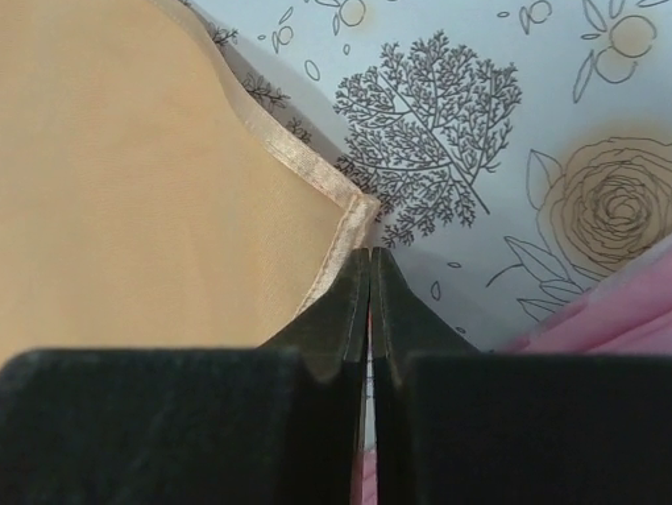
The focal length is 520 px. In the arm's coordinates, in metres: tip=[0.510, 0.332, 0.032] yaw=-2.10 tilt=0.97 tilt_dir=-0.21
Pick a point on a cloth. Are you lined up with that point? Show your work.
Cloth: at (140, 208)
Where the gripper would land, going straight down: (386, 257)
Error right in the picture ≈ -0.104 m
Error up in the picture ≈ 0.014 m
Picture right, in the arm's axes = (cos(yaw), sin(yaw)) = (cos(-2.10), sin(-2.10)) = (-0.505, -0.863)
Picture up, in the arm's axes = (-sin(yaw), cos(yaw)) = (0.863, -0.505)
Move = error right * picture right + error up * picture up = -0.104 * (-0.505, -0.863) + 0.014 * (0.863, -0.505) = (0.065, 0.083) m
Goal = tip + move = (0.510, 0.332) + (0.065, 0.083) = (0.575, 0.415) m
Distance to move = sqrt(0.065^2 + 0.083^2) = 0.105 m
Lined up (within 0.02 m)? 0.105 >= 0.02, so no
